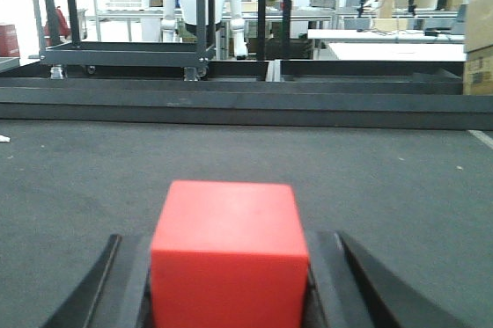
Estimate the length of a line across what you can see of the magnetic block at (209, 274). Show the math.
Actual size ≈ 3.3 cm
Edges: (149, 272), (308, 278)
Apparent size = √((308 - 149)² + (278 - 272)²) = 159 px
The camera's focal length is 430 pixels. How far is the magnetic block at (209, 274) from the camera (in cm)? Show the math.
Distance = focal length · actual size / apparent size = 430 · 3.3 / 159 = 8.9 cm
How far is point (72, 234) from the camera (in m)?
0.580
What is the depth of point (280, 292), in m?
0.091
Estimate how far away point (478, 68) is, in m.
1.019
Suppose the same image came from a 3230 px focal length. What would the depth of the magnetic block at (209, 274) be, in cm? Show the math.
Distance = focal length · actual size / apparent size = 3230 · 3.3 / 159 = 67.0 cm
